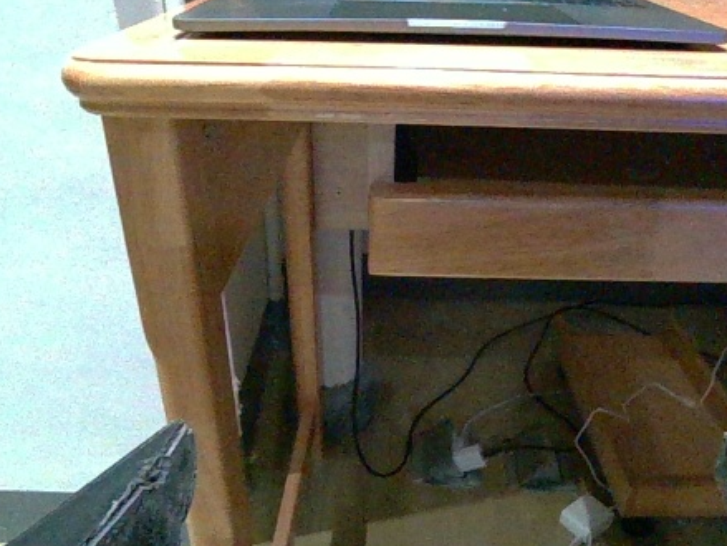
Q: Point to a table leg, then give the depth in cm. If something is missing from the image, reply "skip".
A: (x=191, y=371), 40 cm
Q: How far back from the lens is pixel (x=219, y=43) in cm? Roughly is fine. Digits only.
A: 34
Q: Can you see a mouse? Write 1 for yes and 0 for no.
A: 0
